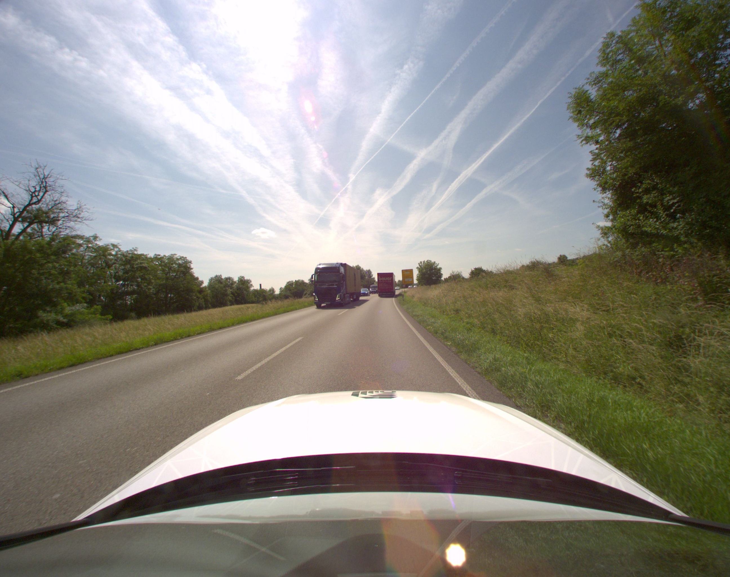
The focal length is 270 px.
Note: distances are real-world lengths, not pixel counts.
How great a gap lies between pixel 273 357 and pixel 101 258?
59.4m

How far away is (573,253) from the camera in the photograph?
9.76 m

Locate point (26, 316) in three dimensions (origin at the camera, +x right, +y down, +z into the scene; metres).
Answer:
(-28.18, 2.37, 22.39)

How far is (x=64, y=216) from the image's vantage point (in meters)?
26.7

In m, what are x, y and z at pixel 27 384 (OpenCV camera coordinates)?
(-5.88, 1.66, 4.69)

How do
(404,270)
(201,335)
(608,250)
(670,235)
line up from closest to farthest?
(670,235)
(608,250)
(201,335)
(404,270)

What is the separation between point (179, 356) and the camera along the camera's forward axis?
6.59 meters

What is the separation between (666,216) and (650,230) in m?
1.01

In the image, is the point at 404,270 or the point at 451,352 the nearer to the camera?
the point at 451,352

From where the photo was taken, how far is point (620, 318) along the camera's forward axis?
528 centimetres

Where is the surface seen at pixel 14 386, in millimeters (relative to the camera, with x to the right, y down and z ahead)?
(-6067, 1681, 4657)

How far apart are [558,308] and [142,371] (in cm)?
952

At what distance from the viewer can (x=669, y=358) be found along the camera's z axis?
3972 mm

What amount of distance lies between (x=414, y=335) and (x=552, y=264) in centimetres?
718

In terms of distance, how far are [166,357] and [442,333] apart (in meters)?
7.42

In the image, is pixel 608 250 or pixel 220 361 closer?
pixel 220 361

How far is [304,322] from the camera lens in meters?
12.8

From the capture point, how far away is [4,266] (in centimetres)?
2495

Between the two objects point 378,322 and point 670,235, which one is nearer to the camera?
point 670,235

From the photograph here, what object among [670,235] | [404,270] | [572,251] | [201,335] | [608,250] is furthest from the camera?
[404,270]

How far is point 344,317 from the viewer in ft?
47.7

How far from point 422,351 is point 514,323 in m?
3.19

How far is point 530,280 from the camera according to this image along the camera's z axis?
36.4ft
